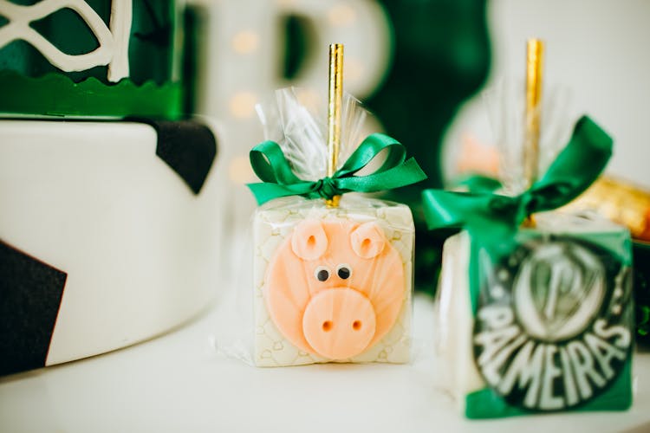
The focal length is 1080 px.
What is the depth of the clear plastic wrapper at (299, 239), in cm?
33.3
